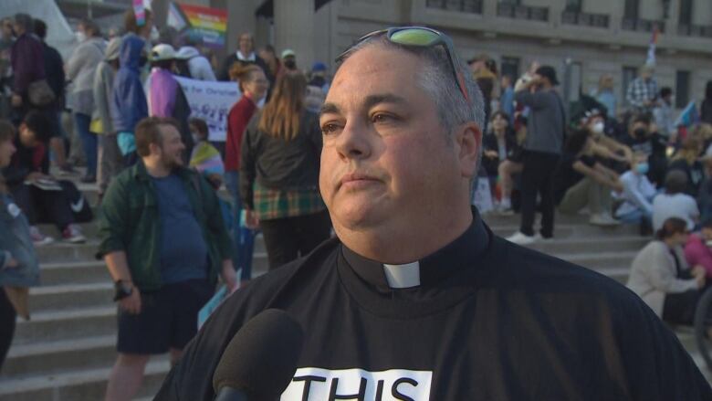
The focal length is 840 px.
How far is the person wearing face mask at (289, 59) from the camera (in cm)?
1114.8
